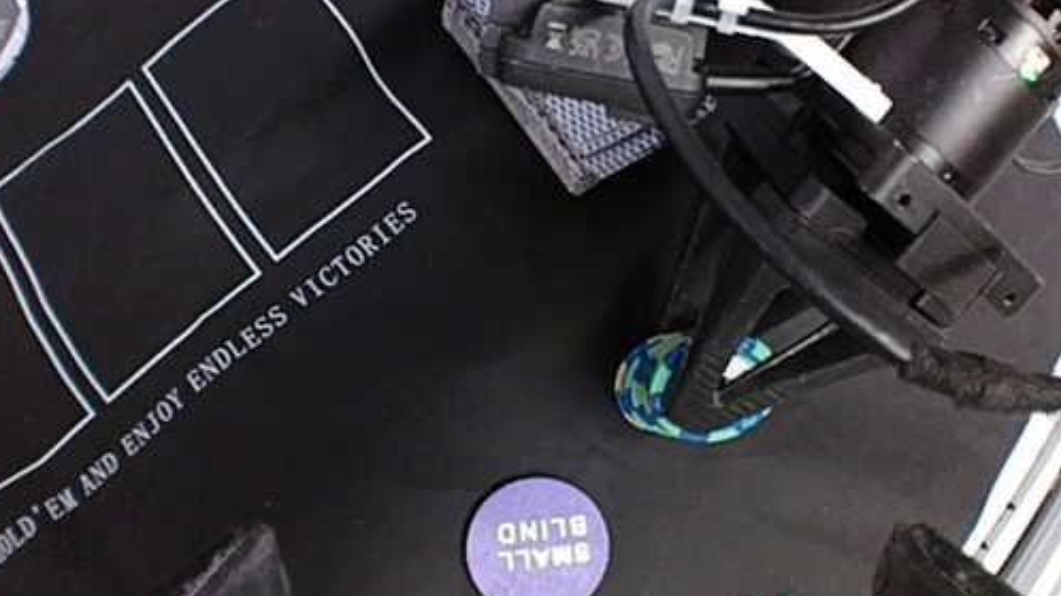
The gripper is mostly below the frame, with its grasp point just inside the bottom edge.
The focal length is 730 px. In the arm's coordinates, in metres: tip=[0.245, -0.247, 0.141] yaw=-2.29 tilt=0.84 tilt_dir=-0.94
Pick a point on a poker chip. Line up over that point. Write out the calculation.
Poker chip: at (644, 377)
Spot straight below the gripper: (484, 518)
Gap right in the image ≈ 0.043 m
Gap up in the image ≈ 0.043 m
Image right, in the arm's axes = (cos(yaw), sin(yaw)) = (cos(-2.29), sin(-2.29)) = (-0.659, -0.752)
Image up, in the arm's axes = (-sin(yaw), cos(yaw)) = (0.752, -0.659)
Move = gap right × image right + gap up × image up = 0.043 × (-0.659, -0.752) + 0.043 × (0.752, -0.659) = (0.004, -0.061) m
Goal = tip + move = (0.245, -0.247) + (0.004, -0.061) = (0.249, -0.308) m
Length of the move = √(0.004² + (-0.061)²) = 0.061 m
Lined up before moving (within 0.02 m)? 0.061 ≥ 0.02, so no
